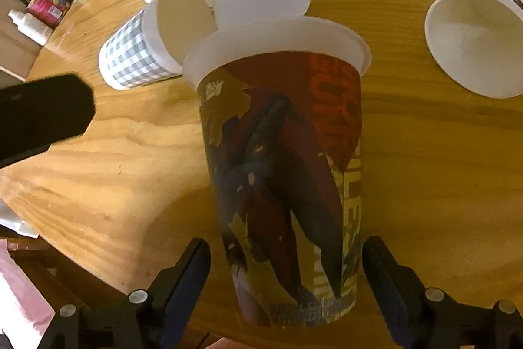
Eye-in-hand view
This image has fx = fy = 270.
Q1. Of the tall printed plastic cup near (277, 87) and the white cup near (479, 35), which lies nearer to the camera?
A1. The tall printed plastic cup

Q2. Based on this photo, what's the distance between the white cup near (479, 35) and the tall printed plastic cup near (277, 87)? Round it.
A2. 5 in

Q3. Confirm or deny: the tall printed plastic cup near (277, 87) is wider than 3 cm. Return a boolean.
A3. True

